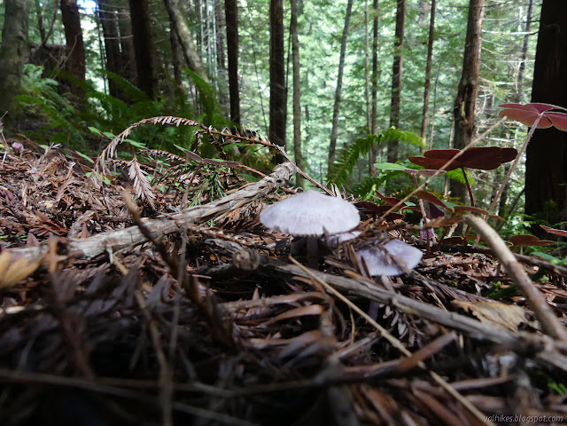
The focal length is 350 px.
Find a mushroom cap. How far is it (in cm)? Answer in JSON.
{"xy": [311, 215], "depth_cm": 10.2}
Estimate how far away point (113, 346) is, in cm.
7.7
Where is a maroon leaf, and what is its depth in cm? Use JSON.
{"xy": [466, 158], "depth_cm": 14.4}
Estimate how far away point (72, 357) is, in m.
0.067
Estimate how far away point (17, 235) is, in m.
0.132
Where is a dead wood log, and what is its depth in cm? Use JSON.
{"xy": [168, 221], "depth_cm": 11.3}
